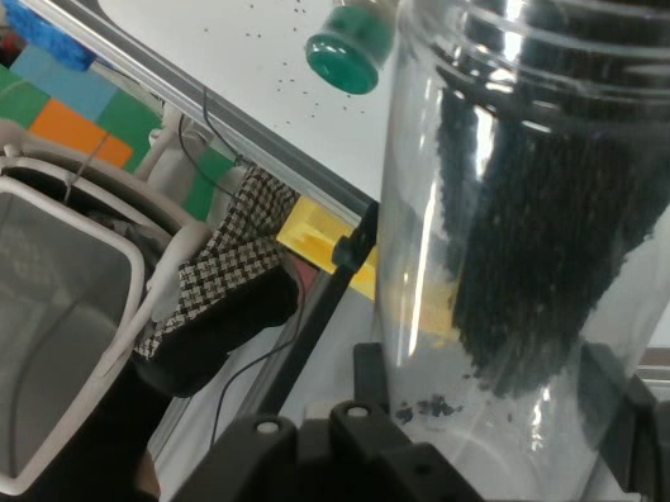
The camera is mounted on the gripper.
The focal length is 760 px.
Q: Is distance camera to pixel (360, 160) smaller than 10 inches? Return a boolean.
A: False
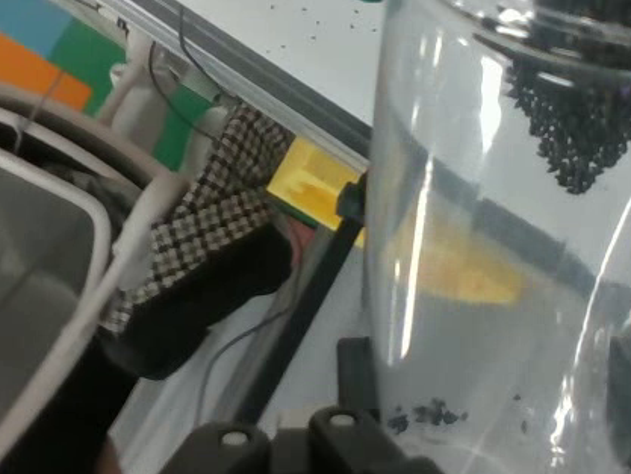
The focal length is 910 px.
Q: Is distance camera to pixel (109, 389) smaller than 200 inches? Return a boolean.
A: True
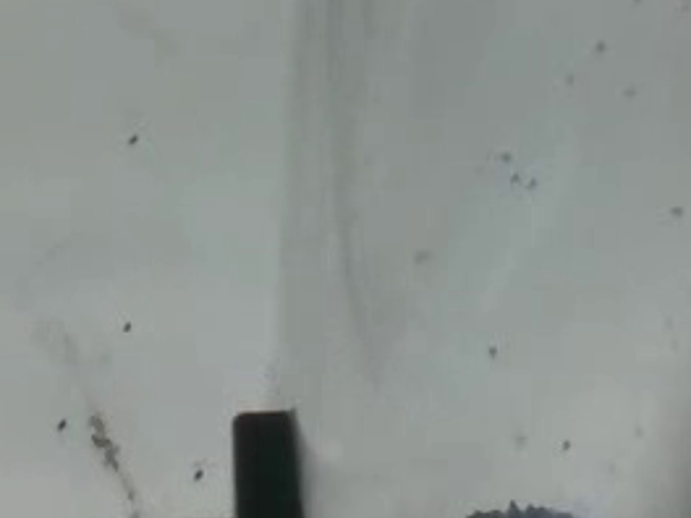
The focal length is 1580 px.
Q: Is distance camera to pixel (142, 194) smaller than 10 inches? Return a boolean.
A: False
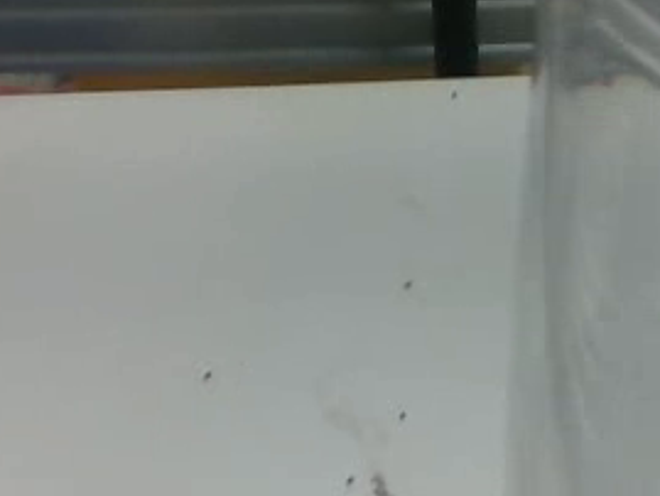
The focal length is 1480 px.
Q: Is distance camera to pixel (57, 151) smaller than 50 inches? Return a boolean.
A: True
